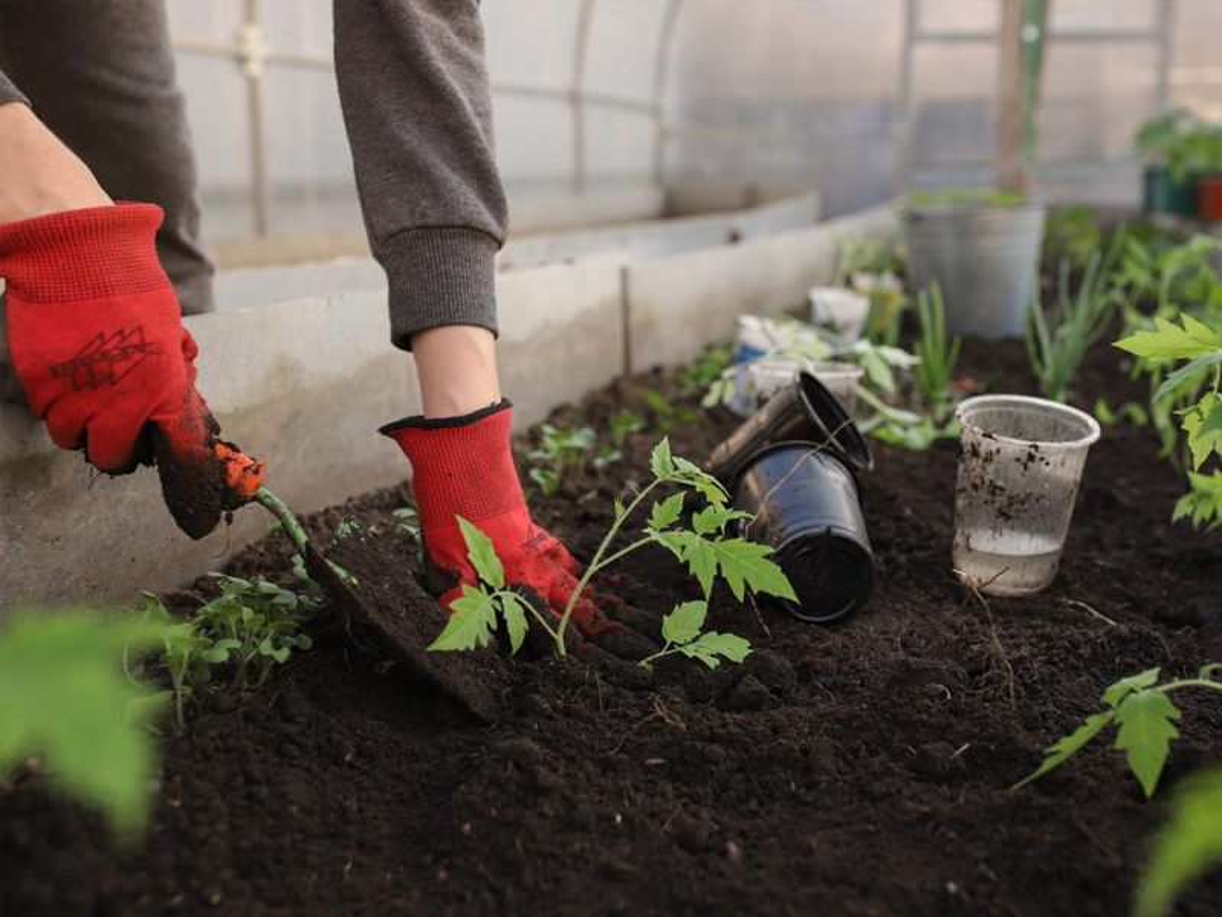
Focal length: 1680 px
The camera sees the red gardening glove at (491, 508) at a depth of 0.894 meters.
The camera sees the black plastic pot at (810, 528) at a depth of 0.922 meters.
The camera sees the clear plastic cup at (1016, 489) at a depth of 0.966 meters.
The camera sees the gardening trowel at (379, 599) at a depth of 0.821 meters.
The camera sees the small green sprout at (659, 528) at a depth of 0.811 meters.
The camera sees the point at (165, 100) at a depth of 1.141 meters.
